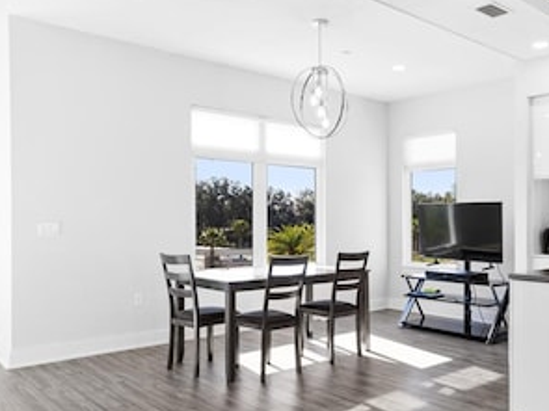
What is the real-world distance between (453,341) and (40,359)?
381 cm

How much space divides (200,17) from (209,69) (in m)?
1.46

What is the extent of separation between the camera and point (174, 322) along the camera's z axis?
477cm

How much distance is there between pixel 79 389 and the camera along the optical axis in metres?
4.30

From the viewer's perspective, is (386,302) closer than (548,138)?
No

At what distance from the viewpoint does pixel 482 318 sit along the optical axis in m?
6.25

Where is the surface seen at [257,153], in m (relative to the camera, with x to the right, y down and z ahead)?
(-0.16, -0.60, 6.74)

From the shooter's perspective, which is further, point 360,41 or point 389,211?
point 389,211

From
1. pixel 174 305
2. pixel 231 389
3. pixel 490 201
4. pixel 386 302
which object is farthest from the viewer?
pixel 386 302

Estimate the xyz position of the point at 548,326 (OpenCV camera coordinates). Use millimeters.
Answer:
(1461, 645, 2771)

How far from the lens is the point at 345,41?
5.20 metres

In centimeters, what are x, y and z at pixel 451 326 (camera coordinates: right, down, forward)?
(202, 138, 608)

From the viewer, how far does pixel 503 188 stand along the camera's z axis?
6.26m

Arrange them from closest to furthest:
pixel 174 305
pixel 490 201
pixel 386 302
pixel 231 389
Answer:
pixel 231 389 < pixel 174 305 < pixel 490 201 < pixel 386 302

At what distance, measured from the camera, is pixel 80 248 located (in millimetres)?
5452

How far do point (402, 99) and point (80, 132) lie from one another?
4.17 metres

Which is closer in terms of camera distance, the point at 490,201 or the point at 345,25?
the point at 345,25

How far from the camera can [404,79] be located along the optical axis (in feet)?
21.2

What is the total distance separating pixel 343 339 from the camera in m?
5.71

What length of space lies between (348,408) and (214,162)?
11.8ft

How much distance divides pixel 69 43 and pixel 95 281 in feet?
7.09

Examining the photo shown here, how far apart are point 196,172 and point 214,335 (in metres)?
1.78

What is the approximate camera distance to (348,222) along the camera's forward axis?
24.4 ft
